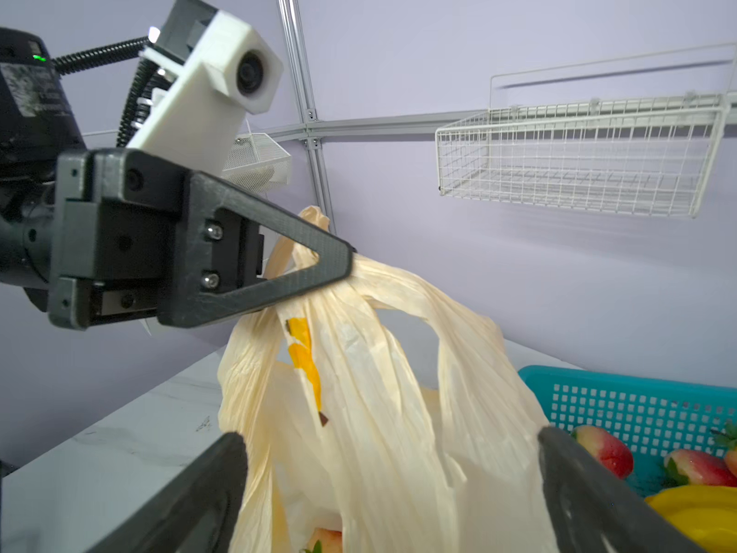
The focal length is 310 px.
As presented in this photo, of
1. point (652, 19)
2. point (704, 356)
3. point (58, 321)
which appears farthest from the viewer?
point (704, 356)

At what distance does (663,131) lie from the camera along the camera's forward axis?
13.57 inches

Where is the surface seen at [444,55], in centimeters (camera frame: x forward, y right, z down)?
(49.8, 12.8, -34.5)

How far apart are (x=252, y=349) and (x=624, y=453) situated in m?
0.445

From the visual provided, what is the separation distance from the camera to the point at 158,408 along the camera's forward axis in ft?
1.971

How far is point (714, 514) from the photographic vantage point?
270 mm

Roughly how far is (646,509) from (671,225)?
487 mm

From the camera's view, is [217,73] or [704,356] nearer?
[217,73]

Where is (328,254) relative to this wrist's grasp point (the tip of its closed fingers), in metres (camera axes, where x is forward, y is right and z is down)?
(0.045, -0.023, -0.057)

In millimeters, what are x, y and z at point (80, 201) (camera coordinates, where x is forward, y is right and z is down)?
(124, -109, -27)

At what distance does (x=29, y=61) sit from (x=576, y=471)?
10.39 inches

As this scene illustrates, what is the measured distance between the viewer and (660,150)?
35.6 centimetres

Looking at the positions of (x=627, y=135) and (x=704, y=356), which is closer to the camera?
(x=627, y=135)

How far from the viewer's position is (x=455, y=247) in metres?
0.638

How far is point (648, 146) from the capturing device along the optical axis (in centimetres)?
36.3

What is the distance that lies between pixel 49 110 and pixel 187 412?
54.6cm

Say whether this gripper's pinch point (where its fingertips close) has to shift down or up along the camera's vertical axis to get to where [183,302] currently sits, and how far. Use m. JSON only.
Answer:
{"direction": "up", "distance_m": 0.037}

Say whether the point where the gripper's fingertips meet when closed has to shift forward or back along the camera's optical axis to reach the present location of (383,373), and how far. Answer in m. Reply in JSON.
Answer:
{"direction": "forward", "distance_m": 0.037}

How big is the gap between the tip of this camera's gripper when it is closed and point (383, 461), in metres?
0.041

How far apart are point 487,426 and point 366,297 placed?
0.236 feet

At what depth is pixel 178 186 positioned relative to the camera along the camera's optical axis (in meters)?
0.143

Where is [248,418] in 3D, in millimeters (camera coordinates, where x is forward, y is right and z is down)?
(177, -65, 72)

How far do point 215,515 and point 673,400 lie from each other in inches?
19.36

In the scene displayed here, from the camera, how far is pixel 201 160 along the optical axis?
0.164 m

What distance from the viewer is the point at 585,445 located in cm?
36.1

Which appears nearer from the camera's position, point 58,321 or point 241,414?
point 58,321

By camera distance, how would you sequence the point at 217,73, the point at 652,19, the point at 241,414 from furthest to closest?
the point at 652,19 → the point at 241,414 → the point at 217,73
